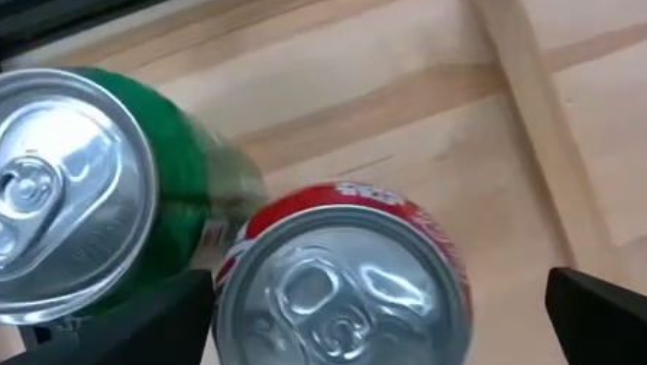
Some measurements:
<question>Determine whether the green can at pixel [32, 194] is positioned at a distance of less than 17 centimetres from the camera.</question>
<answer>yes</answer>
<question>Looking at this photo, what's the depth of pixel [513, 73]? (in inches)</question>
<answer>Approximately 8.7 inches.</answer>
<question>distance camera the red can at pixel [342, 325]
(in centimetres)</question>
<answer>Its depth is about 9.9 centimetres.</answer>
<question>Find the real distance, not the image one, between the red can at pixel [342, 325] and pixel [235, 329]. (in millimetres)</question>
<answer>I'd say 24 millimetres.</answer>
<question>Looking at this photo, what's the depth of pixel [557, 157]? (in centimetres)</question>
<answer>It's 21.6 centimetres away.</answer>
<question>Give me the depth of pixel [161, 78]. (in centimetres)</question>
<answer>It's about 22.7 centimetres away.</answer>
